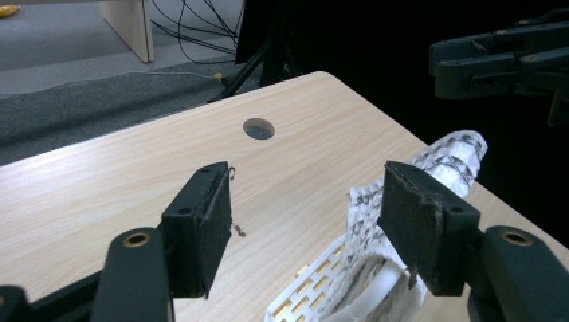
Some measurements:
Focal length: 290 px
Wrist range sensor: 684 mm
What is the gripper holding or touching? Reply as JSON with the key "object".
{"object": "white patterned cloth"}

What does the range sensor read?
684 mm

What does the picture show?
A dark gripper is over a light wooden table, with a patterned white cloth and a white slotted basket near its jaws.

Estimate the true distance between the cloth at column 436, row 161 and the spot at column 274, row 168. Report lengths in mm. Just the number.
250

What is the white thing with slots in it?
It looks like a plastic basket.

